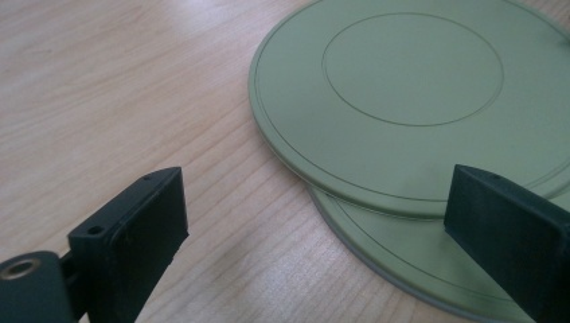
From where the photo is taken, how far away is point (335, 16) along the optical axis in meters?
0.17

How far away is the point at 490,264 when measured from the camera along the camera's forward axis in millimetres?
75

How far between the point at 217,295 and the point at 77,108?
145mm

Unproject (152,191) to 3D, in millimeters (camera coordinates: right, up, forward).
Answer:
(-34, -8, 74)

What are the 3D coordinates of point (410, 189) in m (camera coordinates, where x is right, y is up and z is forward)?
(0.047, -0.010, 0.110)

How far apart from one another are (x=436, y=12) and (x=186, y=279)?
0.19 m

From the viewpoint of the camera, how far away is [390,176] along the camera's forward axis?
0.373 ft

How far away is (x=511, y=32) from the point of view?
0.15 m

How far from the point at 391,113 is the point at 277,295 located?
0.294ft

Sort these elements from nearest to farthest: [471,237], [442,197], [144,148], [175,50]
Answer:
[471,237] → [442,197] → [144,148] → [175,50]

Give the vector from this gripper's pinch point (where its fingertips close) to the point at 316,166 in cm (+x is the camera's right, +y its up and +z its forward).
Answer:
(0.3, 0.6, 0.7)

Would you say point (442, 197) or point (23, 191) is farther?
point (23, 191)

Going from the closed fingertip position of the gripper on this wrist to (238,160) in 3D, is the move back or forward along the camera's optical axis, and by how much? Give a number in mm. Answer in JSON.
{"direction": "forward", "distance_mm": 28}

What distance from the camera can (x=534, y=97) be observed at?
0.13 meters

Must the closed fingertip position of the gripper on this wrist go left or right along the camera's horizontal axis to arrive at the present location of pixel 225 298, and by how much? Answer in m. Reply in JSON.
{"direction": "left", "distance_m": 0.032}

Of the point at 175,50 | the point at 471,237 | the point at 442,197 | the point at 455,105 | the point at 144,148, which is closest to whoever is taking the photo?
the point at 471,237

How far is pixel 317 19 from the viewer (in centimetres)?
17.3

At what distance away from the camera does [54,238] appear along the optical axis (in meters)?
0.13

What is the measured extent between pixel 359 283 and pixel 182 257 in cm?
7.0

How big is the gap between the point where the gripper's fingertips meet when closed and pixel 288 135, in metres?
0.03

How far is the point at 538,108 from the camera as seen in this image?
123 mm

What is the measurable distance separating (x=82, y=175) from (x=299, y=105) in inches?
4.50

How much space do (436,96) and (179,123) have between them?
0.13 m

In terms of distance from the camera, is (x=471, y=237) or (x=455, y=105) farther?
(x=455, y=105)

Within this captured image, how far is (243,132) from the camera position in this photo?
0.15m

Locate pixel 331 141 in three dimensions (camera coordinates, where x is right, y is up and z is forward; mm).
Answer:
(20, 9, 126)

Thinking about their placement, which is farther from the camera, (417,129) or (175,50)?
(175,50)
